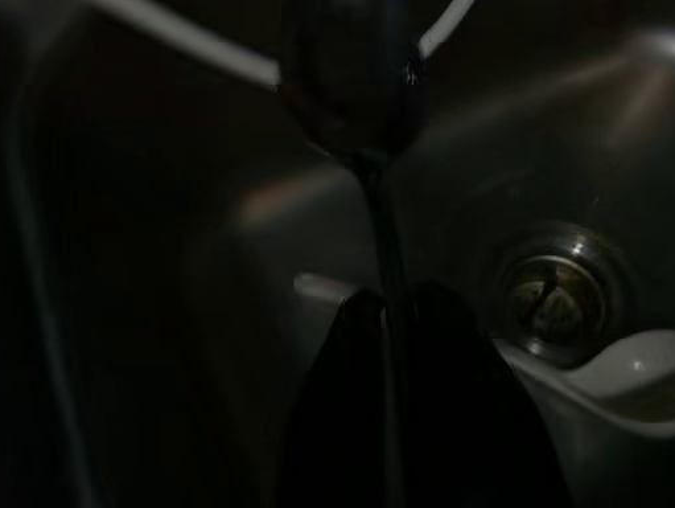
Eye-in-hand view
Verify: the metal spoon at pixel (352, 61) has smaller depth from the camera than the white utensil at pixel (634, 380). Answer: Yes.
